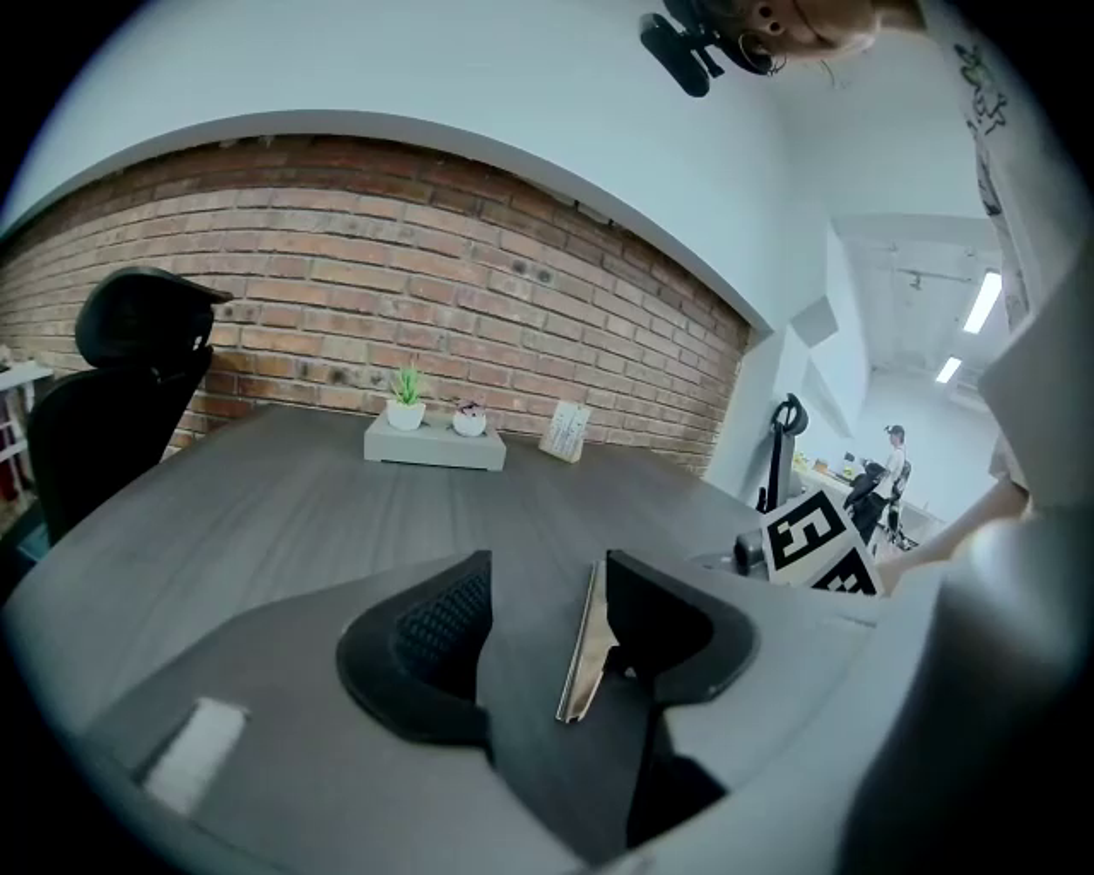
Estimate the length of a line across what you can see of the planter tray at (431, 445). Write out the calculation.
Actual span: about 23.5 cm
Edges: (365, 434), (503, 445)
Span in pixels = sqrt((503 - 365)^2 + (445 - 434)^2) = 138 px
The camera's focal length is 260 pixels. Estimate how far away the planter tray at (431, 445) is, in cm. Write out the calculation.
Distance from the camera = focal length * actual span / span in pixels = 260 * 23.5 / 138 = 44.3 cm
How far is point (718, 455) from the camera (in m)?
1.15
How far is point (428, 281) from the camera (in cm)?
52.4
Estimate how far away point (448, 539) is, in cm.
27.1
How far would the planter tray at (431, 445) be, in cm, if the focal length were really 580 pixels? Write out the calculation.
Distance from the camera = focal length * actual span / span in pixels = 580 * 23.5 / 138 = 98.8 cm
